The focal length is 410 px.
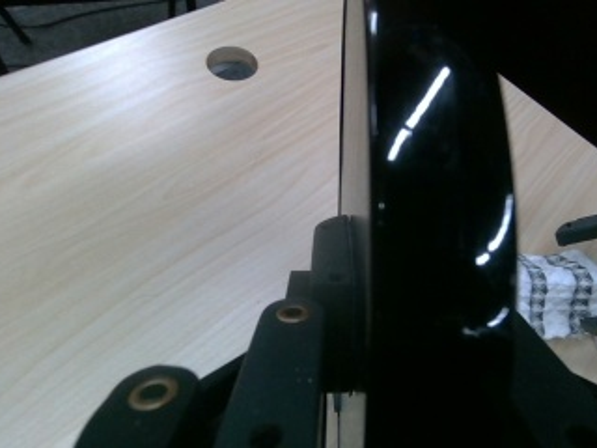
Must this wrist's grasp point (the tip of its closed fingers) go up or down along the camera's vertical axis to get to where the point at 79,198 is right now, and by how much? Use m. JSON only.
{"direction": "up", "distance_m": 0.026}

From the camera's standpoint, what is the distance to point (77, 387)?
0.249m

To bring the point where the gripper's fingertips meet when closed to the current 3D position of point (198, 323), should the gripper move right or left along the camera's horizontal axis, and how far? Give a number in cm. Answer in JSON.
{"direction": "left", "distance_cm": 8.4}

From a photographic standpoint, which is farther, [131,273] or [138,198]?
[138,198]

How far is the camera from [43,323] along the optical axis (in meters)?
0.265

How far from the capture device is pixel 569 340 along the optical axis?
0.300 metres

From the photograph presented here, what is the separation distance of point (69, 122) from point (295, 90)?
0.641 ft

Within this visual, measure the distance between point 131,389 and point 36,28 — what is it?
1.546m

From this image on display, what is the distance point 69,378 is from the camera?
0.251 m

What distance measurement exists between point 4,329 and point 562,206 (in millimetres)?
452

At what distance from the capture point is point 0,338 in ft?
0.845

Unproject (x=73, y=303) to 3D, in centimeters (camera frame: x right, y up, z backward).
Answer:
(-14.4, -5.1, -27.2)

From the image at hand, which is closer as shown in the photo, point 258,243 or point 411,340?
point 411,340

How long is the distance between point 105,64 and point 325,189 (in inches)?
9.04

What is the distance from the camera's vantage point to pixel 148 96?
0.366 m

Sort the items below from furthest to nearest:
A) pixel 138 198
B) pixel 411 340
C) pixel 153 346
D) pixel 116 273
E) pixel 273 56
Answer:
pixel 273 56, pixel 138 198, pixel 116 273, pixel 153 346, pixel 411 340

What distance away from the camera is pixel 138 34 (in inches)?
15.81

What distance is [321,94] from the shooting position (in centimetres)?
39.7

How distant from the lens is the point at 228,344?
271 mm

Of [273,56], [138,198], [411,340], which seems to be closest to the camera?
[411,340]

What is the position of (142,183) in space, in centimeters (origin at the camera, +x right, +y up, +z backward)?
(-11.9, 3.1, -32.2)

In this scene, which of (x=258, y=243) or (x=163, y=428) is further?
(x=258, y=243)

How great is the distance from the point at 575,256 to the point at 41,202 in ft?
1.342

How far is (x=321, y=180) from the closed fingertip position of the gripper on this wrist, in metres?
0.238

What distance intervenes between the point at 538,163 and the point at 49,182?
435 mm

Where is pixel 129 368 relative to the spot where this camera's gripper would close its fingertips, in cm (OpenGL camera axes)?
(-12.2, -8.2, -14.5)

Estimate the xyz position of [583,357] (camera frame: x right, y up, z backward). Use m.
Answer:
(0.220, -0.103, -0.295)
